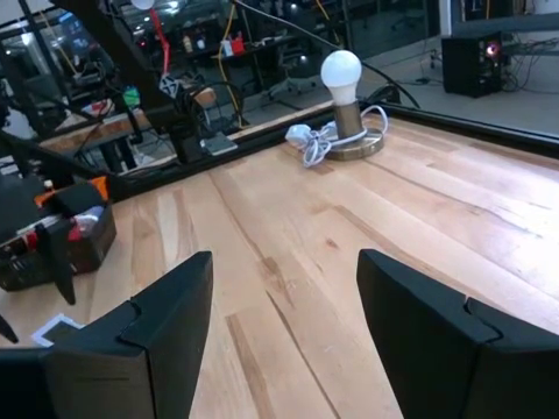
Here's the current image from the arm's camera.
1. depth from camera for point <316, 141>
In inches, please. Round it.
24 inches.
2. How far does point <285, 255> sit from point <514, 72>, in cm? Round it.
373 centimetres.
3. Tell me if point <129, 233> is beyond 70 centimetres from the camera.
No.
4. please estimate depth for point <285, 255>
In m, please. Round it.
0.40 metres.
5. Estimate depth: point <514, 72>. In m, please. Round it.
3.31 metres.
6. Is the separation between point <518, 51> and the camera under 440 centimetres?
Yes.
